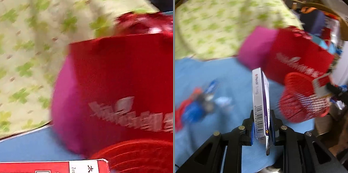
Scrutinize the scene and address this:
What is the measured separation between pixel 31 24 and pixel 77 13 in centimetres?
43.7

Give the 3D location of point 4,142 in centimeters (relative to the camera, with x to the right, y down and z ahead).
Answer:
(-37.6, 24.8, 74.7)

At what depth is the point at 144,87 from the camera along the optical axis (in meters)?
0.30

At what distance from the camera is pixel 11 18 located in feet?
3.40

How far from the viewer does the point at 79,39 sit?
0.79m

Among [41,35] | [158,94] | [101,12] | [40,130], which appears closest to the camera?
[158,94]

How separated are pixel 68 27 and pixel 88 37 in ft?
0.38

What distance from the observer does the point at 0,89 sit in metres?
1.01

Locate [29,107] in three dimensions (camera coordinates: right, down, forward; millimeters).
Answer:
(-317, 110, 972)

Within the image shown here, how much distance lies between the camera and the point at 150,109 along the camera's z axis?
0.31 m

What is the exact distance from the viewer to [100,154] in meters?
0.28

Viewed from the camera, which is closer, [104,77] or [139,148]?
[139,148]

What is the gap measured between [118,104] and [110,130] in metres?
0.08

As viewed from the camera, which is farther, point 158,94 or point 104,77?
point 104,77

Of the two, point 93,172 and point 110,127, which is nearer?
point 93,172

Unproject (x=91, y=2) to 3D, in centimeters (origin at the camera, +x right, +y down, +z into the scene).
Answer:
(3.8, -35.3, 70.6)

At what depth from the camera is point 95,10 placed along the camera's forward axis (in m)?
0.70

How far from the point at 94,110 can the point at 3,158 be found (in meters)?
0.43

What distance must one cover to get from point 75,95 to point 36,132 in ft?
1.25

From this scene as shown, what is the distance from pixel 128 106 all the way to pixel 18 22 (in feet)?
3.17

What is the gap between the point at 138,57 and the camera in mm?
291

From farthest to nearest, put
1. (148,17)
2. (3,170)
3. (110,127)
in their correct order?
1. (148,17)
2. (110,127)
3. (3,170)
